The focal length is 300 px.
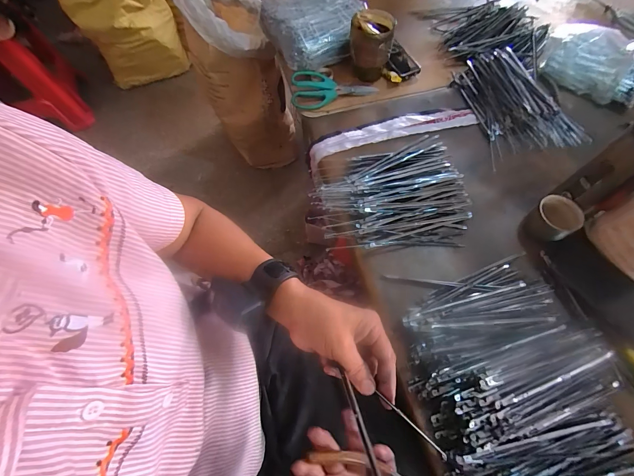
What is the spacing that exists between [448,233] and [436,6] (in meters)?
0.697

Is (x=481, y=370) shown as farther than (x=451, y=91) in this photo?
No

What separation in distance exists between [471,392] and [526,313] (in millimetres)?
141

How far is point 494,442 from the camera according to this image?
322 millimetres

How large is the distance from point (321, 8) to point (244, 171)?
2.619 ft

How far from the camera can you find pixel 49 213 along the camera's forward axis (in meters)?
0.195

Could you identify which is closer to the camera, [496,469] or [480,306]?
[496,469]

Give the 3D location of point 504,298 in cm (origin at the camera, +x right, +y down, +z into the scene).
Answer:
(26.6, 8.6, 41.0)

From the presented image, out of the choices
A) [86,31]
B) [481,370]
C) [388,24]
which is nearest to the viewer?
[481,370]

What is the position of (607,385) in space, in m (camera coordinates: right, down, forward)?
(0.363, 0.185, 0.357)

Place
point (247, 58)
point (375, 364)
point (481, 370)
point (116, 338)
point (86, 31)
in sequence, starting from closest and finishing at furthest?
point (116, 338), point (375, 364), point (481, 370), point (247, 58), point (86, 31)

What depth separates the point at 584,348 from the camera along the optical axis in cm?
36.9

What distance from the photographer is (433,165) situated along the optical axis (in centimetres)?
52.8

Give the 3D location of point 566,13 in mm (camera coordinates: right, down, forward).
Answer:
(645, -579, 747)

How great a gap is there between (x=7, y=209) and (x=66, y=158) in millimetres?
45

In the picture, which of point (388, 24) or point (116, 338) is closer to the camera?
point (116, 338)

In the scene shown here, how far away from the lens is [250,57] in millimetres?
907

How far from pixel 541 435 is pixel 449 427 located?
10.1cm

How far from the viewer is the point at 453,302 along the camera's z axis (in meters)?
0.408

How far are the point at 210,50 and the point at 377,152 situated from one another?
0.705 metres

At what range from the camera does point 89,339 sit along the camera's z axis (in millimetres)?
196

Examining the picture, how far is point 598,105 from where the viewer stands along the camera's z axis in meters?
0.597

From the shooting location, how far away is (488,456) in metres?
0.325
